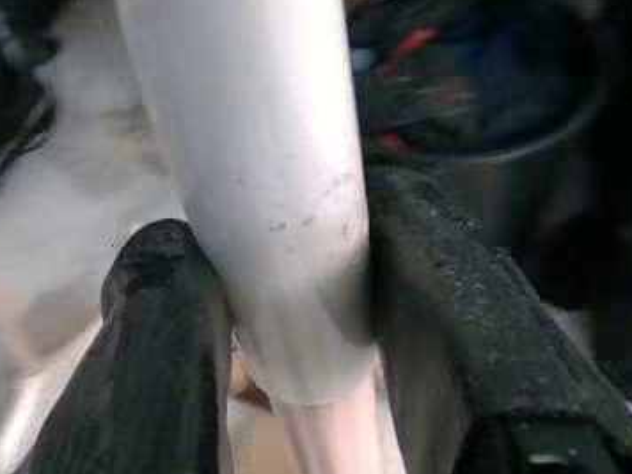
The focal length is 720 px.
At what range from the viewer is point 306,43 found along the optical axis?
7.2 cm

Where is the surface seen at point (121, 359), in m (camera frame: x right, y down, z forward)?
(-0.017, 0.011, 0.061)

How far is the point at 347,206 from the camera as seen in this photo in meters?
0.082

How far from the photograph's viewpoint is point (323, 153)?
7.7 centimetres

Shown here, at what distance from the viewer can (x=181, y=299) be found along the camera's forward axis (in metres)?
0.070

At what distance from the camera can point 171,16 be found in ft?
0.226

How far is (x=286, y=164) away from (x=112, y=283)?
0.023 metres

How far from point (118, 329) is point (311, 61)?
0.033m

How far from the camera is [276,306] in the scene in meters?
0.088

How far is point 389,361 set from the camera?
8.9 cm

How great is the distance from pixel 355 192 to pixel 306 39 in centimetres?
2.0

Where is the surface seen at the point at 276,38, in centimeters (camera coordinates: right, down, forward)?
(-0.4, -1.9, 7.0)

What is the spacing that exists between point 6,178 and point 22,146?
0.190 feet

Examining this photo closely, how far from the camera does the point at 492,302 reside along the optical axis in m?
0.068

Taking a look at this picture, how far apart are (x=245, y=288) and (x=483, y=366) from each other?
33mm

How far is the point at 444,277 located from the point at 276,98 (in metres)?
0.025

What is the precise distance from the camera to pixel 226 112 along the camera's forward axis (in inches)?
2.87

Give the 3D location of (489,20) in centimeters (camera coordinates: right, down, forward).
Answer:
(19.0, -24.1, 83.3)
